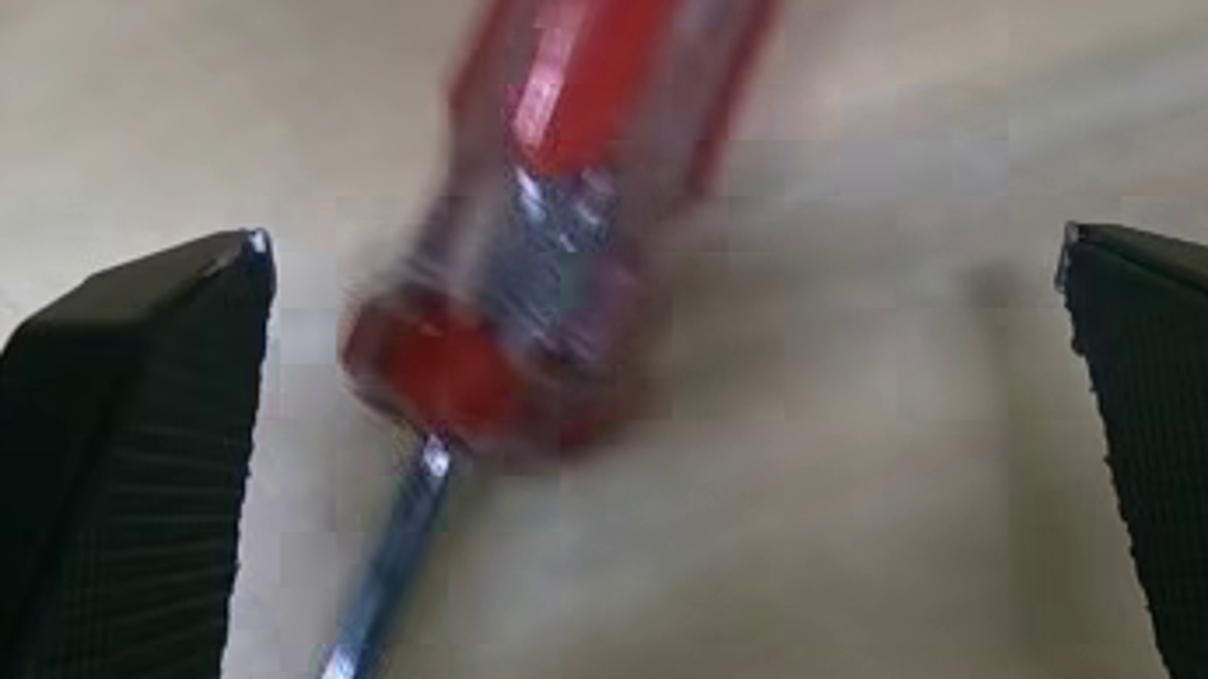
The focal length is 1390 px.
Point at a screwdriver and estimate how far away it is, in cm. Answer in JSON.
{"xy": [625, 15], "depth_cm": 10.8}
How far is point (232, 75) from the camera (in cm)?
12.6
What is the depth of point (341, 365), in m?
0.120
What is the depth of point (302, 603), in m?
0.115
